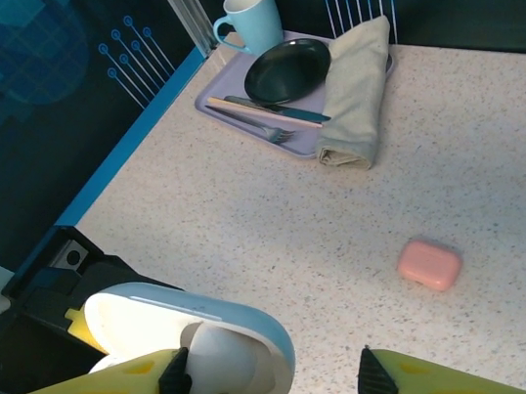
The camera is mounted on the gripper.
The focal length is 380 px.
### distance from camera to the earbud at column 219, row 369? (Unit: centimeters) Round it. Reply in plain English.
The range from the camera to the earbud at column 219, row 369 is 8 centimeters.

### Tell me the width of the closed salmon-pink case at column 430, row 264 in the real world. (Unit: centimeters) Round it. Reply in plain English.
Side to side, the width of the closed salmon-pink case at column 430, row 264 is about 6 centimeters.

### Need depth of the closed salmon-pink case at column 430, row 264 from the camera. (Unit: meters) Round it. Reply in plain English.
Along the camera's viewing axis, the closed salmon-pink case at column 430, row 264 is 0.40 meters out.

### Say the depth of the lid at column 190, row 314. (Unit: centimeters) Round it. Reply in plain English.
The estimated depth of the lid at column 190, row 314 from the camera is 9 centimeters.

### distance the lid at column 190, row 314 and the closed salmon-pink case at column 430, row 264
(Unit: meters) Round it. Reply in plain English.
Straight-line distance, the lid at column 190, row 314 to the closed salmon-pink case at column 430, row 264: 0.36 meters.

